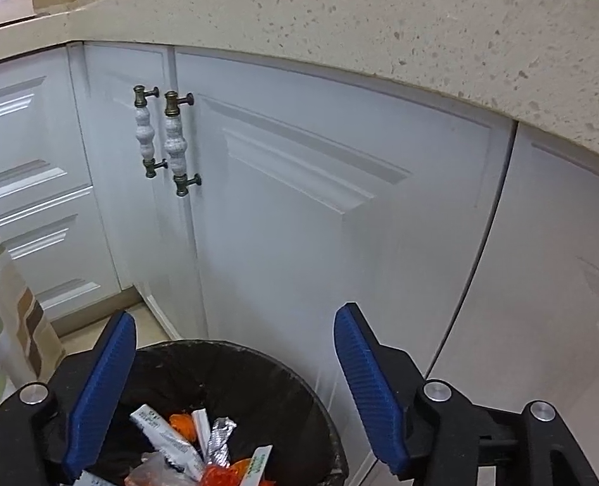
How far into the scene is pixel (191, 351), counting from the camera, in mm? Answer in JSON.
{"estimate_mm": 399}
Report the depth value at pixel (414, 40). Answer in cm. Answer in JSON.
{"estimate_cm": 14.4}
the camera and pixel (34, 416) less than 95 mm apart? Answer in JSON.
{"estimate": true}
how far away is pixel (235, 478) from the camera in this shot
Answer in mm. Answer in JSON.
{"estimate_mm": 311}
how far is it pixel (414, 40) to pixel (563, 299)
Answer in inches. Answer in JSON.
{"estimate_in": 5.6}
